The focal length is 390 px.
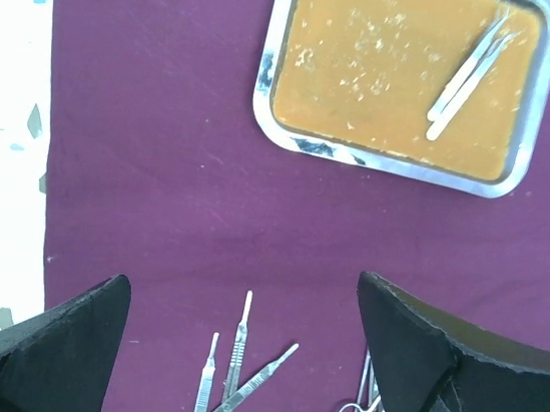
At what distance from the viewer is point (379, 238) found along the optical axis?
34.9 centimetres

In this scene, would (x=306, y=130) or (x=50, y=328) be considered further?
(x=306, y=130)

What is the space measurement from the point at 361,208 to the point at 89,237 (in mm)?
225

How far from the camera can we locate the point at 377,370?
126 millimetres

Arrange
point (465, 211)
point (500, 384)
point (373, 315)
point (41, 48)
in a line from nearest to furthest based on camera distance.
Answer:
point (500, 384)
point (373, 315)
point (41, 48)
point (465, 211)

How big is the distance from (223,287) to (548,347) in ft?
1.123

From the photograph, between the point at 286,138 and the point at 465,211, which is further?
the point at 465,211

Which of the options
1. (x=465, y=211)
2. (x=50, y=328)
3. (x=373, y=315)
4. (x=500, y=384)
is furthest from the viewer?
(x=465, y=211)

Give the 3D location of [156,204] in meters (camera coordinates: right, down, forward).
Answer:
(-0.093, -0.001, 0.306)

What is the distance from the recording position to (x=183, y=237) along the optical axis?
31.3 cm

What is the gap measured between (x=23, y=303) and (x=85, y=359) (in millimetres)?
237

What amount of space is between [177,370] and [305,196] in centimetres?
18.1

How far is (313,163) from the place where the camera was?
13.02 inches

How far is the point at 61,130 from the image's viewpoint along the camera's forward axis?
28.7 cm

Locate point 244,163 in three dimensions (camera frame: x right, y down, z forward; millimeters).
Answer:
(-25, -34, 319)

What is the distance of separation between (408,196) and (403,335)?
26.6 cm

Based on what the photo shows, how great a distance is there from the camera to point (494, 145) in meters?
0.364

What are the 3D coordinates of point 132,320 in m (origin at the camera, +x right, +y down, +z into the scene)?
(-0.115, 0.092, 0.311)

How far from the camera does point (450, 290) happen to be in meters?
0.370

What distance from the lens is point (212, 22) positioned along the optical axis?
30.3cm

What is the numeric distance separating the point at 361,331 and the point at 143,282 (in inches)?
7.75

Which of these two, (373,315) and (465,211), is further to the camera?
(465,211)

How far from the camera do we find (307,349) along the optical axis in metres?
0.345
